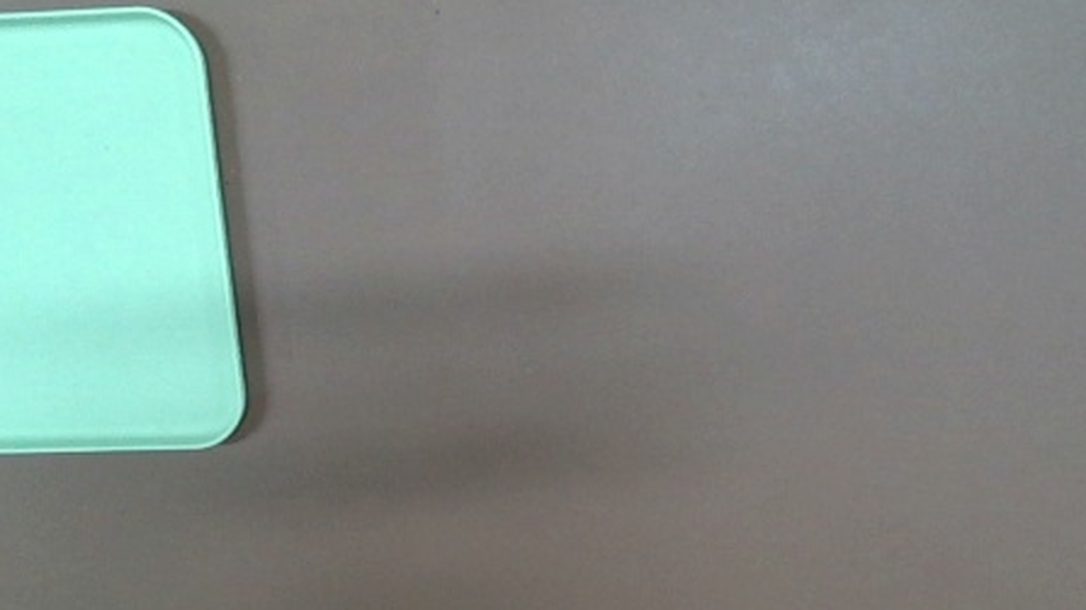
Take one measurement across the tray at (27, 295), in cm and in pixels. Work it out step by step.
True span ≈ 26.9 cm
Opposite edges: (24, 15), (33, 450)
Apparent span = √((33 − 24)² + (450 − 15)²) = 435 px
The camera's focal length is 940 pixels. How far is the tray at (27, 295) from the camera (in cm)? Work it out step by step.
Depth = focal length × true span ÷ apparent span = 940 × 26.9 ÷ 435 = 58.1 cm
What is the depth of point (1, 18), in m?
0.546
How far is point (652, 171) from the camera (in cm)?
55.0
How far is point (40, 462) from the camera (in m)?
0.612
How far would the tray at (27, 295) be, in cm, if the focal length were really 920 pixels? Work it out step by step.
Depth = focal length × true span ÷ apparent span = 920 × 26.9 ÷ 435 = 56.9 cm
